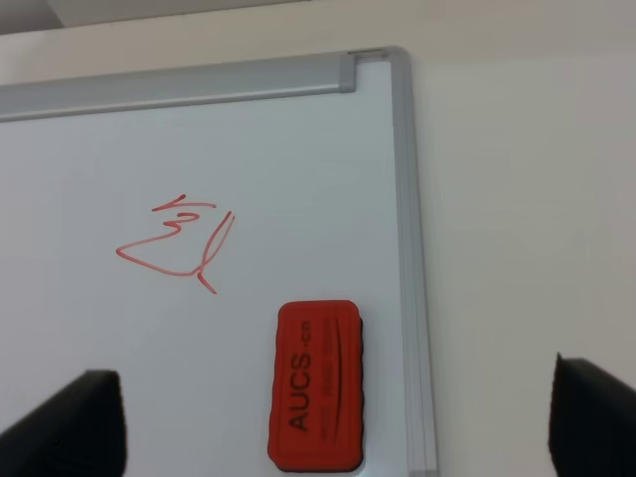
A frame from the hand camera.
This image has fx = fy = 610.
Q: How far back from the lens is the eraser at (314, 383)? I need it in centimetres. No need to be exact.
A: 39
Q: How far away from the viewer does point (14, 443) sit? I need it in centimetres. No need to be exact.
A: 9
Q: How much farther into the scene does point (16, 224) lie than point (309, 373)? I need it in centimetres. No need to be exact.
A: 14
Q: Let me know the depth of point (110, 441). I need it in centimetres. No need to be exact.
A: 11
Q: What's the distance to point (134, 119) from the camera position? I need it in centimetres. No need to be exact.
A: 58
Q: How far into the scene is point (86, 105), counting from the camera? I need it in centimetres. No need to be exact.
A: 59
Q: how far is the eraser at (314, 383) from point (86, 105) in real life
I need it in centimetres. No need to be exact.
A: 37
